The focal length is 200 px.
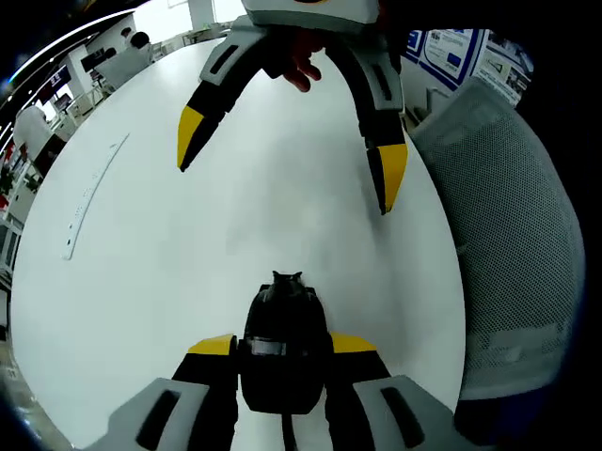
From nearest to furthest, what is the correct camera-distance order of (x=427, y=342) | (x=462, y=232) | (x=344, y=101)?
(x=427, y=342), (x=462, y=232), (x=344, y=101)

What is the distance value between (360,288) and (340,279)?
22mm

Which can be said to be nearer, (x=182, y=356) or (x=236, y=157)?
(x=182, y=356)

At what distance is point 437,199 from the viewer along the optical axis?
0.684 ft

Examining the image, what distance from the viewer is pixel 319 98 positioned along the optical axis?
0.30 metres

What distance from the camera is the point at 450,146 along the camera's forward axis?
206 mm

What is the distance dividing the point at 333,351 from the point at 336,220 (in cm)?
14.1

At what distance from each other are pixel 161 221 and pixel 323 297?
206 millimetres

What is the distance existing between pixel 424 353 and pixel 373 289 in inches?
3.60

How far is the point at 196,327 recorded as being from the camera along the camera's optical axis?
0.16 m

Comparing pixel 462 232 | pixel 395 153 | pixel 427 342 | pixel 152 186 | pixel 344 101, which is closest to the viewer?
pixel 395 153

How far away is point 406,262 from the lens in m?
0.18

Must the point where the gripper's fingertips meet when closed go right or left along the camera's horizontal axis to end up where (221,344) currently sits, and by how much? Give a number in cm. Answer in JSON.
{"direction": "left", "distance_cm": 3.7}

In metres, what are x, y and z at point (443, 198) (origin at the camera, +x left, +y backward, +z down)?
(-0.215, -0.216, -0.055)

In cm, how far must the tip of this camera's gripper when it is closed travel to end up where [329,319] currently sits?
5.6

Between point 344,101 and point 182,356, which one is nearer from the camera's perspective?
point 182,356

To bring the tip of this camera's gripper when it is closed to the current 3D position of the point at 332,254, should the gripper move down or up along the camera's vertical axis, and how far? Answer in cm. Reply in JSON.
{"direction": "up", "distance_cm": 4.3}

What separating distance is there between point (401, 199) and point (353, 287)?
0.402ft

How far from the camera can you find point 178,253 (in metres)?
0.19

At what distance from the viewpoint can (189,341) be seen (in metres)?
0.15

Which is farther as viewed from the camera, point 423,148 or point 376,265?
point 423,148

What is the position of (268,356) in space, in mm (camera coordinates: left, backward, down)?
(10, -76, 52)

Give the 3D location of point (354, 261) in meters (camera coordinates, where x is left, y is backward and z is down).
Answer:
(-0.060, -0.181, 0.022)

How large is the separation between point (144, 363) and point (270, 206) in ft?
0.76

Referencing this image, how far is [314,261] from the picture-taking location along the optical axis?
0.18 metres

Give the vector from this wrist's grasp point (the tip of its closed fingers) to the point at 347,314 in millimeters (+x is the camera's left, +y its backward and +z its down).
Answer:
(-47, -47, 9)

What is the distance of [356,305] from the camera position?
0.541 ft
